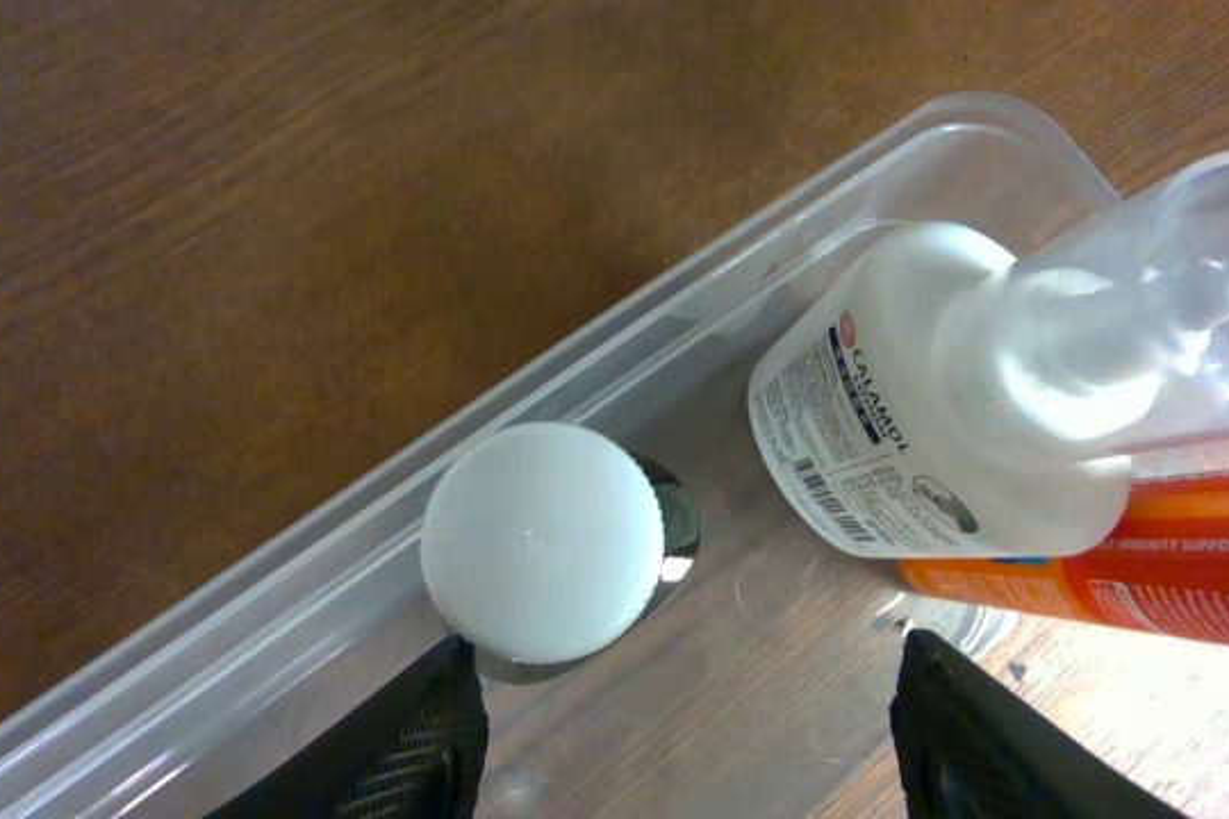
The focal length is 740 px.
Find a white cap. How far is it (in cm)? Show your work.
Position in the image: (545, 524)
Endpoints: (422, 543), (661, 543)
Span in the image = 661 - 422 = 239 px
True span ≈ 2.9 cm
Distance = focal length · true span / span in the image = 740 · 2.9 / 239 = 9.0 cm
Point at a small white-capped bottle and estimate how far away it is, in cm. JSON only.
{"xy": [975, 376], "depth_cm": 10.7}
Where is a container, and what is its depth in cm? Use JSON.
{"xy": [722, 717], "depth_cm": 20.2}
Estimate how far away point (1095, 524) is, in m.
0.119
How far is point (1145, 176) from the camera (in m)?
0.249
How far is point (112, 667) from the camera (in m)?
0.185
